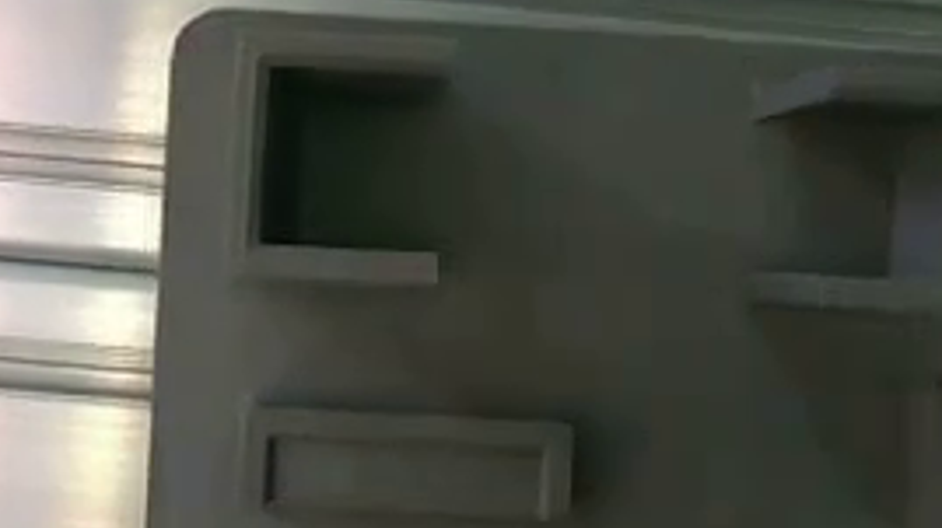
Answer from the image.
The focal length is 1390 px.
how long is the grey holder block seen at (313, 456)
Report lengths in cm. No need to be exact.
6 cm

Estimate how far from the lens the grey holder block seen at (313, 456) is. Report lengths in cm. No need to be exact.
24 cm

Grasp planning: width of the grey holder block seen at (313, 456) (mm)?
16 mm

